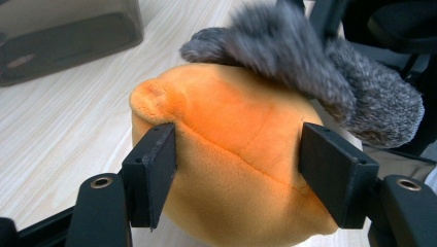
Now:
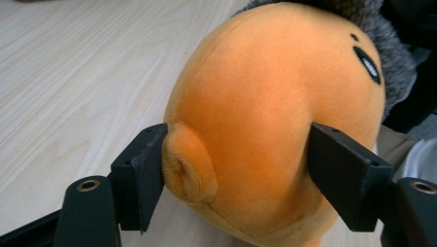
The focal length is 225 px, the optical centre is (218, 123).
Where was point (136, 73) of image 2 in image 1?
[106, 147]
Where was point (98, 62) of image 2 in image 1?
[70, 140]
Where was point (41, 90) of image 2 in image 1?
[10, 179]
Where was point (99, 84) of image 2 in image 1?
[68, 165]
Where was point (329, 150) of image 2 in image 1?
on the gripper
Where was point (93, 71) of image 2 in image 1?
[64, 151]
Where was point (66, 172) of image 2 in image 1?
out of view
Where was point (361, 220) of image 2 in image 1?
on the gripper
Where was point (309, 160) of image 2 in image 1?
on the gripper
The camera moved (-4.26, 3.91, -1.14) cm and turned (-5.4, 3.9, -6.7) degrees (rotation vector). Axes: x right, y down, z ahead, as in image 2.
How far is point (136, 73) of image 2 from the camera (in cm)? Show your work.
Match in image 1: (106, 147)
Lens distortion: small
With the camera's turn undone = (106, 147) rotated by (5.4, -3.9, 6.7) degrees = (86, 112)
Parallax in x = 86 − 136 = -50 px
Pixels from centre = 86 − 218 = -132 px
Depth = (focal length × move right − pixels from centre × move ahead) / parallax = (225 × (-4.26) − (-132) × (-1.14)) / (-50) = (-958.5 − 150.48) / (-50) = -1108.98 / (-50) = 22.2 cm
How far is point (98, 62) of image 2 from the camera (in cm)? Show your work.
Match in image 1: (70, 140)
Lens distortion: small
With the camera's turn undone = (70, 140) rotated by (5.4, -3.9, 6.7) degrees = (47, 100)
Parallax in x = 47 − 98 = -51 px
Pixels from centre = 47 − 218 = -171 px
Depth = (focal length × move right − pixels from centre × move ahead) / parallax = (225 × (-4.26) − (-171) × (-1.14)) / (-51) = (-958.5 − 194.94) / (-51) = -1153.44 / (-51) = 22.6 cm
